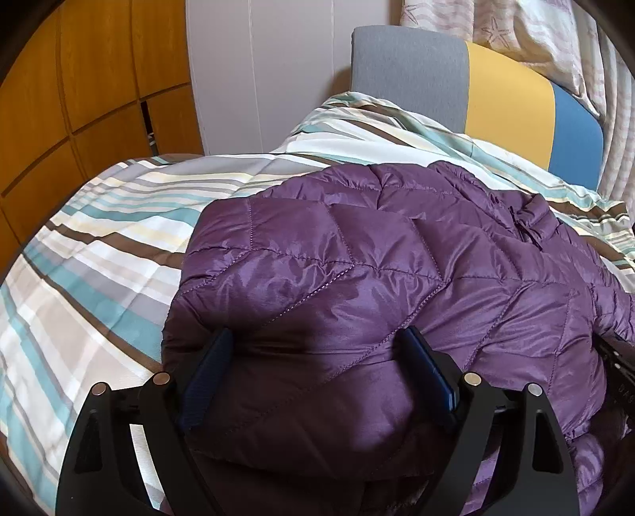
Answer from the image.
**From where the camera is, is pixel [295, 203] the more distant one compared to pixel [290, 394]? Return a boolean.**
True

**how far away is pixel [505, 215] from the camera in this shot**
18.7 centimetres

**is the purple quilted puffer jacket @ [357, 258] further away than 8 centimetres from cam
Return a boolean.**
True

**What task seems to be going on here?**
Handling or folding a garment

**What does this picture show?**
Black gripper fingers reach toward a purple quilted puffer garment lying on striped bedding, with a grey, yellow and blue cushion behind it.

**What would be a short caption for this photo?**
Robot grippers at a bundled garment

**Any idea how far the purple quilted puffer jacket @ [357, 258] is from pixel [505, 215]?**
17.8 centimetres

